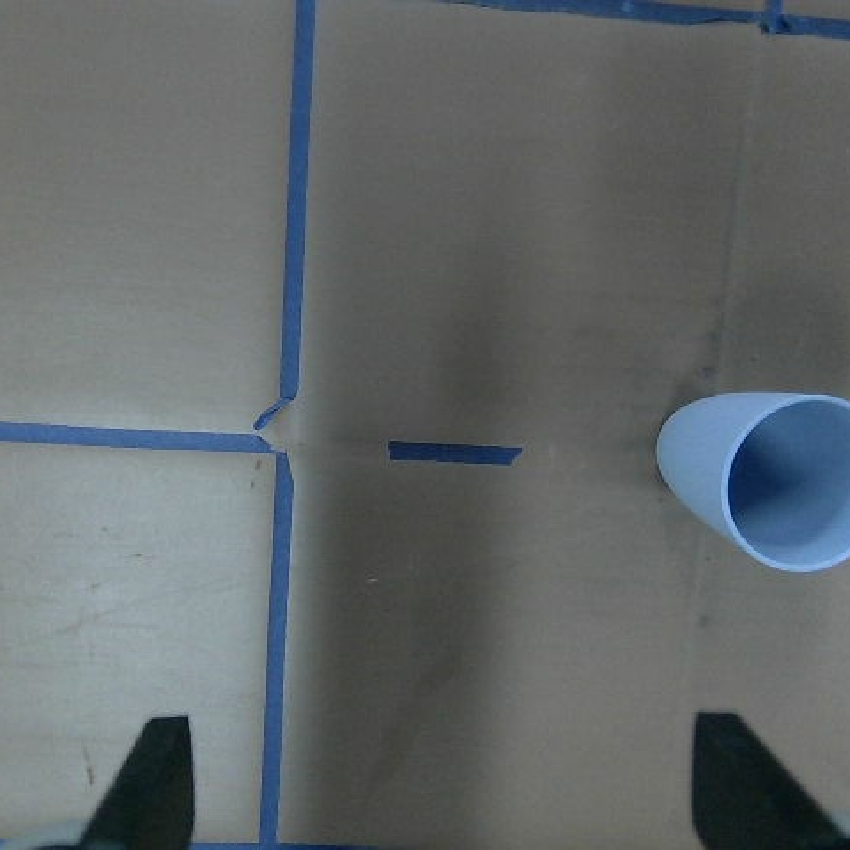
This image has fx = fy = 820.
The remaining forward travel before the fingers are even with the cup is 27 centimeters.
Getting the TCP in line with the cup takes 20 centimeters right and 1 centimeter up.
